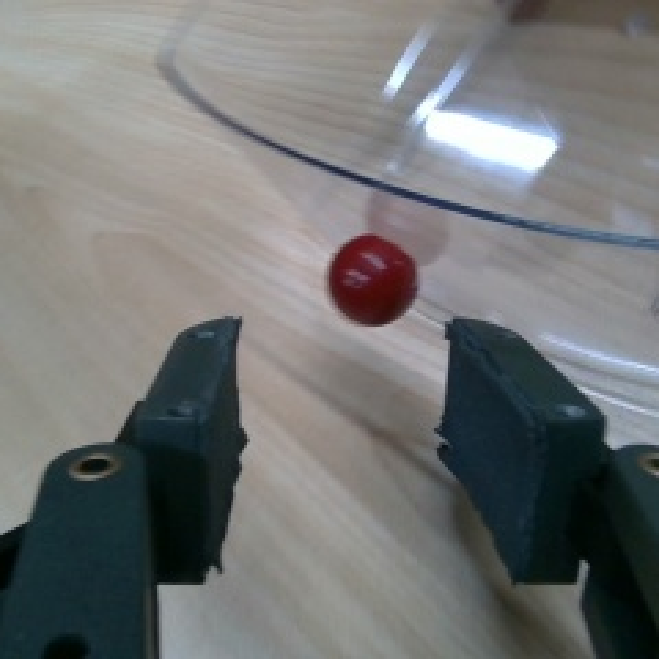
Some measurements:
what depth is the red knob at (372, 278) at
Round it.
0.10 m
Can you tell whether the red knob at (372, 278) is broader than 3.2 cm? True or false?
false
